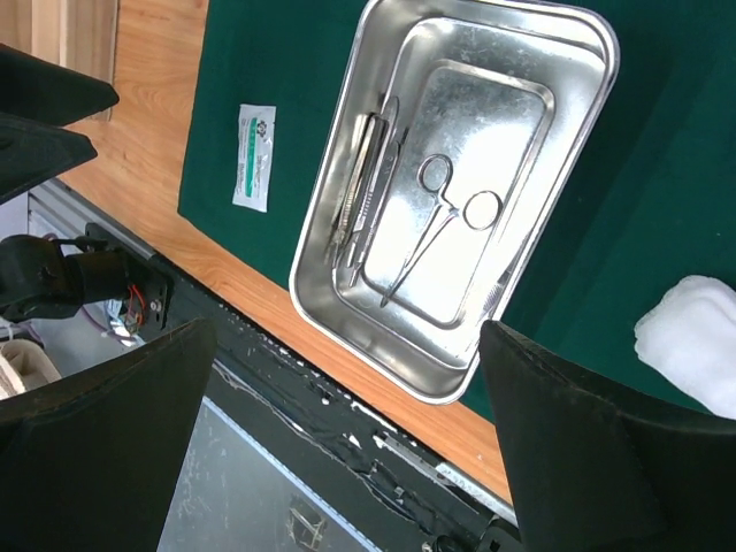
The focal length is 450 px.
Along the camera's viewing axis, the spot at pixel (496, 406) is 13.2cm out.
The spot at pixel (429, 353) is at a depth of 32.9cm.
The z-distance from the camera to the spot at pixel (351, 445) is 40.0cm.
Of the spot at pixel (572, 470) and the spot at pixel (406, 54), the more distant from the viewpoint is the spot at pixel (406, 54).
